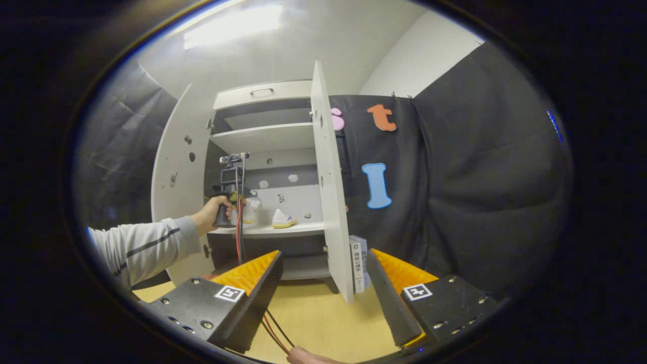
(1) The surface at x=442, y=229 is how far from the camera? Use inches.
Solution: 33.0 inches
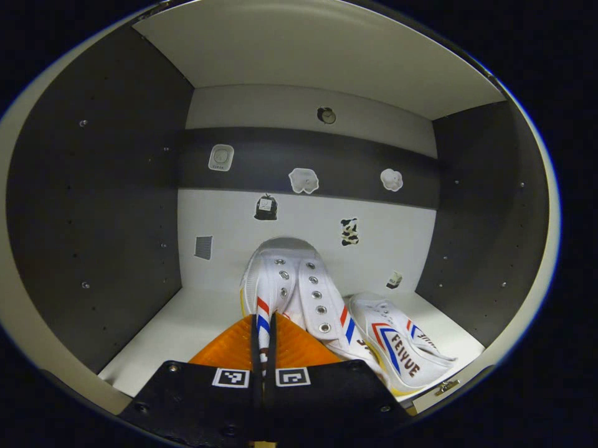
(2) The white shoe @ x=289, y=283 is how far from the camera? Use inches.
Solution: 6.4 inches
